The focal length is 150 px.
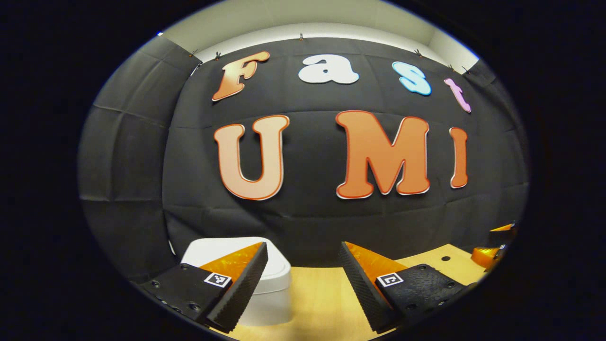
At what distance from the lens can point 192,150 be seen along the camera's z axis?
530 millimetres

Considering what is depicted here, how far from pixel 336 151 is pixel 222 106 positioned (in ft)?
1.668

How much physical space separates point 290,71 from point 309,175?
0.460 meters

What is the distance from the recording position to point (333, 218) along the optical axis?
47.7cm

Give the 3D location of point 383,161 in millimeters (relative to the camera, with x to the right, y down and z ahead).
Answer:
(250, -40, 420)

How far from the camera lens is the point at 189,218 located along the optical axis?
502 millimetres

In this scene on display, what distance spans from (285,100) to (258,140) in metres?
0.184

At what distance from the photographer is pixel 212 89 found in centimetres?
53.2

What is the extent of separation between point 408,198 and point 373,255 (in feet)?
1.500

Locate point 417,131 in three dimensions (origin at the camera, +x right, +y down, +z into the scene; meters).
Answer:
(0.404, -0.162, 0.401)

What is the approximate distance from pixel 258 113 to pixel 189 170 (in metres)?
0.409

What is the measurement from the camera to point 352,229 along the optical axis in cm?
47.7

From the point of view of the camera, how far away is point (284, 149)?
1.535ft

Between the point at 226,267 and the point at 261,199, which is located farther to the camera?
the point at 261,199

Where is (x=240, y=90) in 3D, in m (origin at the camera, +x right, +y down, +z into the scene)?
(-0.255, -0.386, 0.501)

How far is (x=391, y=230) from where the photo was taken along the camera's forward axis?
0.463m

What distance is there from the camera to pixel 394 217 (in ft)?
1.489

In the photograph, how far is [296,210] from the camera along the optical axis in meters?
0.488

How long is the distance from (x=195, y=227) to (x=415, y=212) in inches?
36.33
